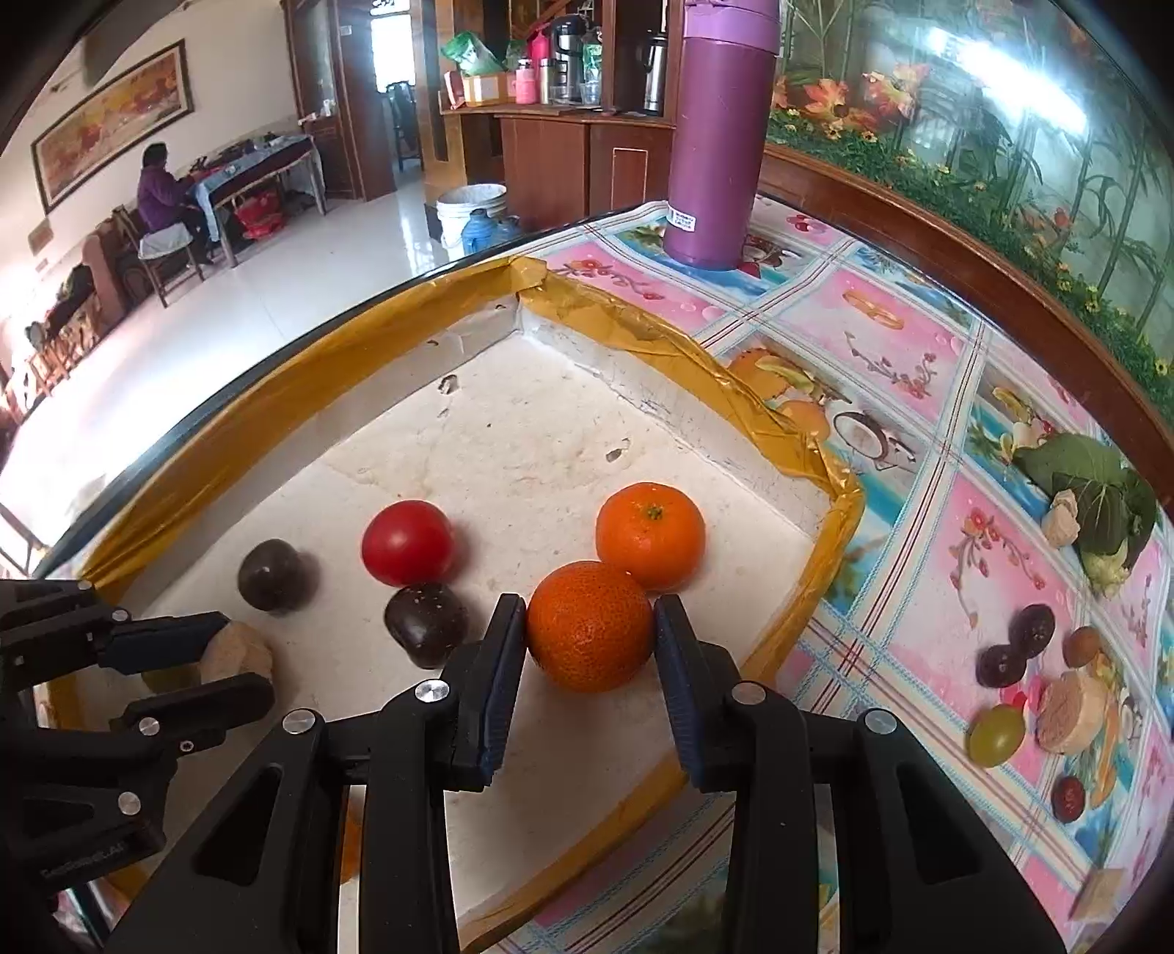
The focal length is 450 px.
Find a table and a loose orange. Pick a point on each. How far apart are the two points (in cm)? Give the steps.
Table: at (918, 412), depth ≈ 20.9 cm
Loose orange: at (650, 536), depth ≈ 13.0 cm
Gap across the image ≈ 18.7 cm
Depth gap = 20.9 − 13.0 = 7.9 cm
Straight-line distance = √(gap across the image² + depth gap²) = √(18.7² + 7.9²) = 20.3 cm
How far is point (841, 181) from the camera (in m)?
0.731
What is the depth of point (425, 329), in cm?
18.2
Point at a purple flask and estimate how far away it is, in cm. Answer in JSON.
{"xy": [723, 133], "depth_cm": 21.1}
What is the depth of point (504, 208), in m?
1.415
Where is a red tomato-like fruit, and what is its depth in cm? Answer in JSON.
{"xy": [408, 544], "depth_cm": 13.2}
